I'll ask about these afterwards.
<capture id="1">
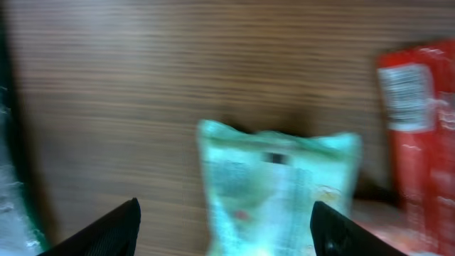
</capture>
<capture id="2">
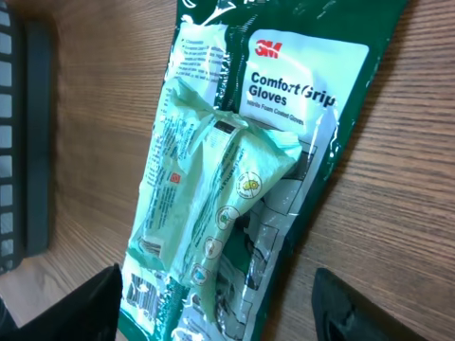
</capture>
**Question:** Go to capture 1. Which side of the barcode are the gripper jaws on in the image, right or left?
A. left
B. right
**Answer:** A

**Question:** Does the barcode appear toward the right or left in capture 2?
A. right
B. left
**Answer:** B

